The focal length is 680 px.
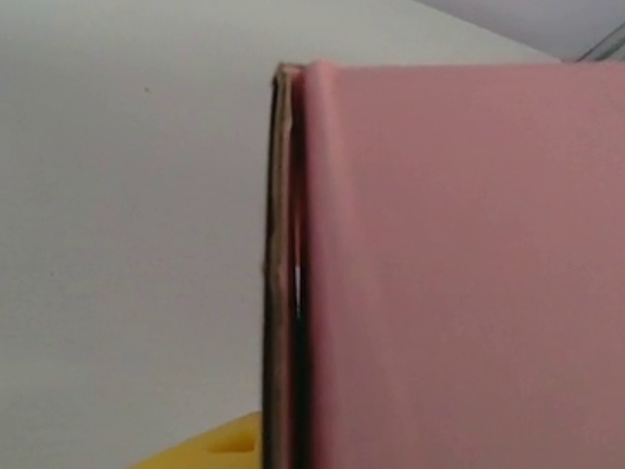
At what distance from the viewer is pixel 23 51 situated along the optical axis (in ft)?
1.012

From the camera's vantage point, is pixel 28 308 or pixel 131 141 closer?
pixel 28 308

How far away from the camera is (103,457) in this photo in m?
0.244

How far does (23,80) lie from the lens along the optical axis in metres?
0.301

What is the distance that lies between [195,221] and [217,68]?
110 mm

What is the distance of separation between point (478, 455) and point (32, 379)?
8.82 inches

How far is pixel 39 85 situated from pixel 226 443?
0.265 m

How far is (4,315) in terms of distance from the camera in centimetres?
24.7

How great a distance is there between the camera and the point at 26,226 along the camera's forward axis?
0.882 feet

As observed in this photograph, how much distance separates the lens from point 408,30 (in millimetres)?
553

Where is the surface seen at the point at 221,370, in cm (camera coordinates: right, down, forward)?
(-3.8, 5.7, 29.1)

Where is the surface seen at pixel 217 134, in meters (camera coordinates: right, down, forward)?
(-0.050, -0.053, 0.359)

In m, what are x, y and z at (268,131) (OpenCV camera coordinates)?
(-0.025, -0.058, 0.376)

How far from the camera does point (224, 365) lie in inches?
11.54

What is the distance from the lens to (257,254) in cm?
33.4

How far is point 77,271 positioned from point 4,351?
4.4 cm

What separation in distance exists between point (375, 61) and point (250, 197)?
19.6cm

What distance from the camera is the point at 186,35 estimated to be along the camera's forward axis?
38.4 cm

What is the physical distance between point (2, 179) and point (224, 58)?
6.48 inches
